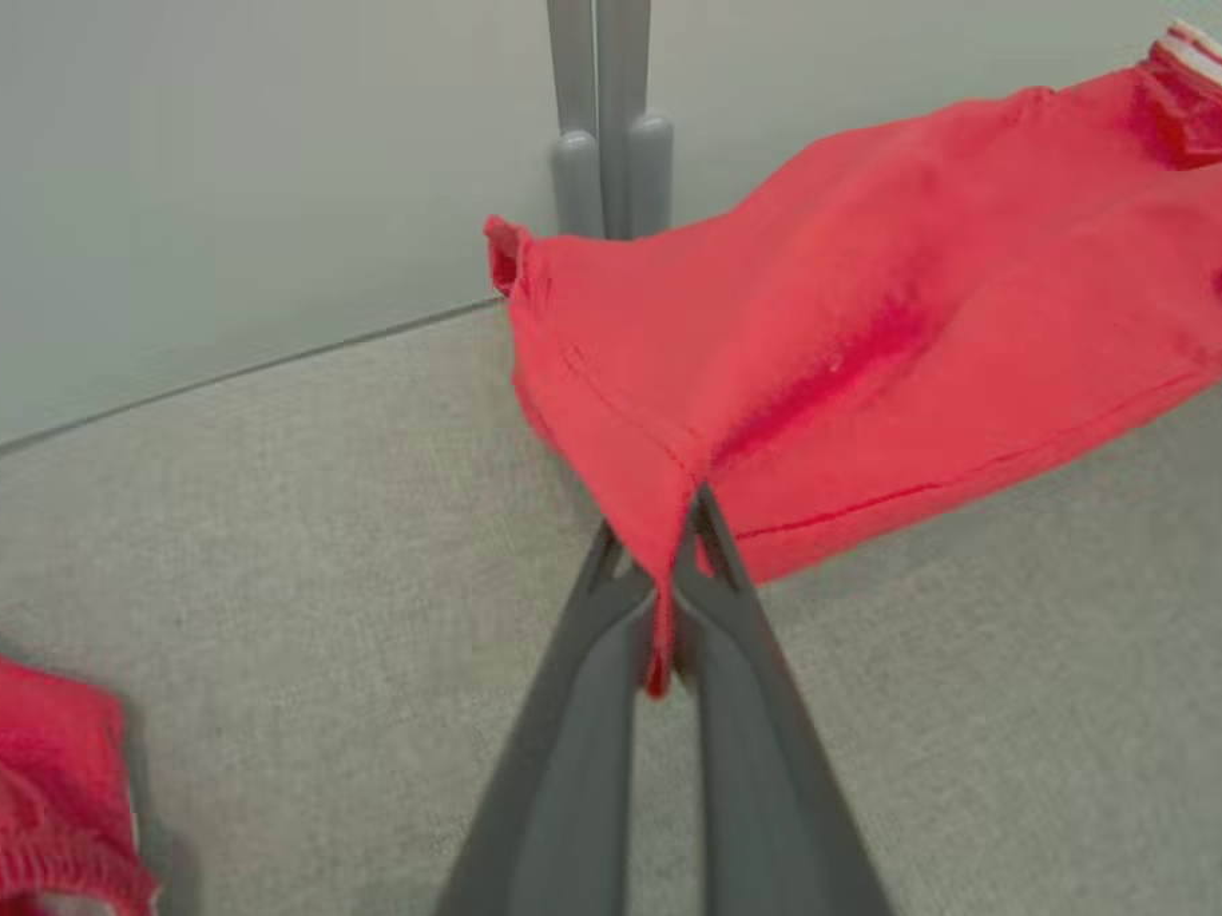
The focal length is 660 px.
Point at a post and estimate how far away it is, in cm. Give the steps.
Location: (607, 119)
Opposite edges: (599, 119), (664, 118)
Span in the image = sqrt((664 - 599)**2 + (119 - 118)**2) = 65 px
Real span ~ 5.2 cm
Distance from the camera = focal length * real span / span in the image = 660 * 5.2 / 65 = 52.8 cm
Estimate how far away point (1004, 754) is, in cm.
19.8
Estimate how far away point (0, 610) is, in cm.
21.5
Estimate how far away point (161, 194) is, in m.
0.430
